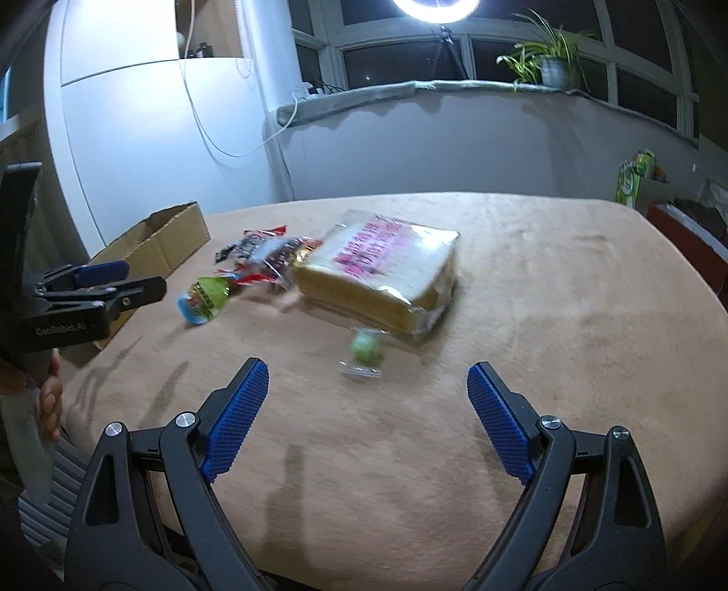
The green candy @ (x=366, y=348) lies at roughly 165 millimeters from the camera.
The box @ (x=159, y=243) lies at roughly 292 millimeters from the camera.
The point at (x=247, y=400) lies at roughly 88 millimeters from the camera.
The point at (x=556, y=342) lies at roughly 148 millimeters from the camera.
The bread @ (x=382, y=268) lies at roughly 183 millimeters from the camera.
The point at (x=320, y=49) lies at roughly 1071 millimeters from the camera.
